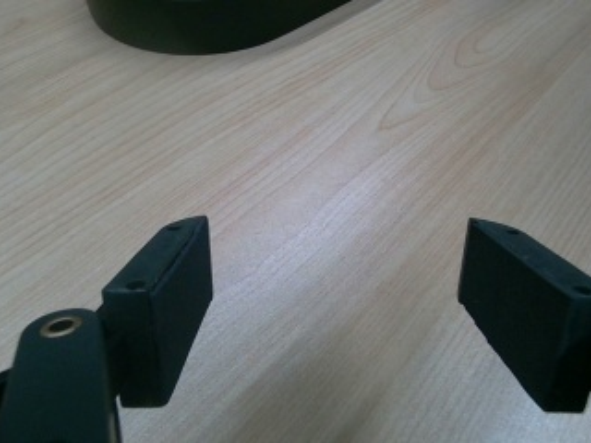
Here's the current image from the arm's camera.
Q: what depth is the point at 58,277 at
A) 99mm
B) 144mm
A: B
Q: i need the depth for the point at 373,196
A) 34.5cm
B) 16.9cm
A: B
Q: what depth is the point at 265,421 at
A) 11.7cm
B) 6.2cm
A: A
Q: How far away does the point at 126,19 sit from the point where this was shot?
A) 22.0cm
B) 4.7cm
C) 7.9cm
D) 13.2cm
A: A
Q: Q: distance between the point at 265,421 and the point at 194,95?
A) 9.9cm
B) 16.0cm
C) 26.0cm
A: B
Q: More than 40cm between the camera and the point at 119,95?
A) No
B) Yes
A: A
